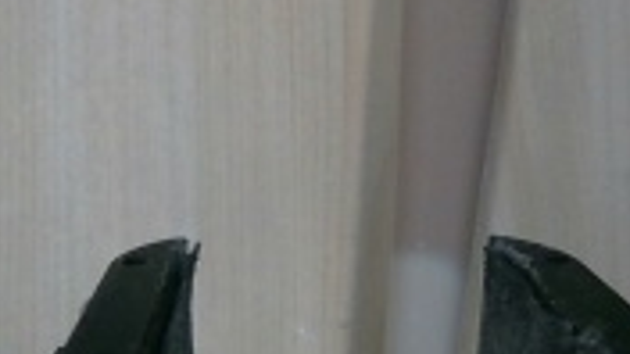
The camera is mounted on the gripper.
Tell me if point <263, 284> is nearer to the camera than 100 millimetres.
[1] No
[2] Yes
[1]

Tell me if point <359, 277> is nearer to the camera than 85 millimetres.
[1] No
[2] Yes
[1]

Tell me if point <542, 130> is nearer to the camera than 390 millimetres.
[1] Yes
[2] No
[1]

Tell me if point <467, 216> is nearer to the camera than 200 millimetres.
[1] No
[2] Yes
[2]

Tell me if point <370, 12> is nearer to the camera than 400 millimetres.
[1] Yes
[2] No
[1]

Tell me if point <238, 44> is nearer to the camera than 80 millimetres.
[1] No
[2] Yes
[1]

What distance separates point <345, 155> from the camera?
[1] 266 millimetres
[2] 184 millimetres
[2]

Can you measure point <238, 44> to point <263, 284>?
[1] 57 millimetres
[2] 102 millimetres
[1]

